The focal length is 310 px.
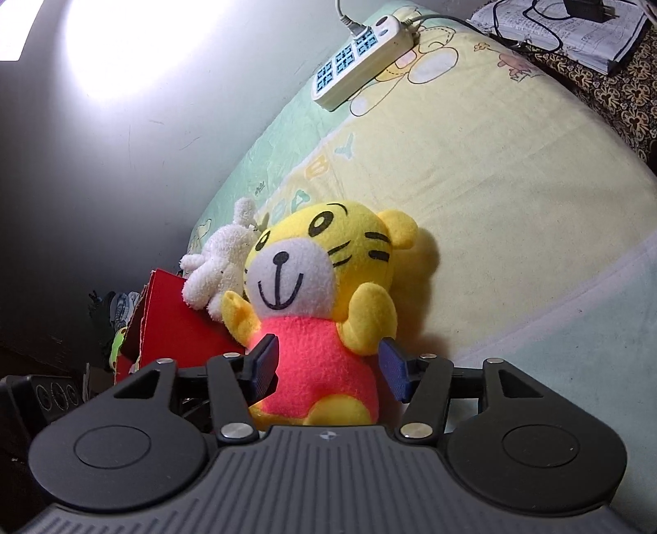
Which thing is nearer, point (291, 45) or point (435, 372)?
point (435, 372)

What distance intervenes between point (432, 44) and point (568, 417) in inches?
15.01

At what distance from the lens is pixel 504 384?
74 mm

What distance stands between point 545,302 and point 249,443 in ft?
0.523

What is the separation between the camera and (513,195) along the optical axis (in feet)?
0.559

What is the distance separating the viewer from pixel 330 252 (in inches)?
7.37

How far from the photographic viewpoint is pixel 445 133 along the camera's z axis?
229mm

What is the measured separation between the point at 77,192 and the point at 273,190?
2.153 ft

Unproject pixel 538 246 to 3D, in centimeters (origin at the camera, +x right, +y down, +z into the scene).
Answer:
(12.2, -1.2, 14.9)

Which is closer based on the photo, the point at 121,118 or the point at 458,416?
the point at 458,416

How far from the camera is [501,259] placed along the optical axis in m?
0.166

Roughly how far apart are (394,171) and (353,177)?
0.184ft

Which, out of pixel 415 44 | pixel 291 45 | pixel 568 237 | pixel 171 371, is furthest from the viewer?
pixel 291 45

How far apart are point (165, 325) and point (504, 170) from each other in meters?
0.351

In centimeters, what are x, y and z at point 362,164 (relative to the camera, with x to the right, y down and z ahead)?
(3.3, -10.6, 30.5)

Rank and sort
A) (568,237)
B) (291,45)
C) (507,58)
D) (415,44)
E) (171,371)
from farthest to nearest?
(291,45) > (415,44) > (507,58) > (568,237) > (171,371)

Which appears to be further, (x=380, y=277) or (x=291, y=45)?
(x=291, y=45)

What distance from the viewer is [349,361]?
0.572 feet

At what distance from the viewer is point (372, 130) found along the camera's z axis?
31.1 cm

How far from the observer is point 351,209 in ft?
0.658

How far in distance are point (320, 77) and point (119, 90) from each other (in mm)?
446

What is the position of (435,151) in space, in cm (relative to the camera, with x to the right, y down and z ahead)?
(8.8, -9.7, 23.3)

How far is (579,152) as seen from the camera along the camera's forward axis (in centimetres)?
13.6
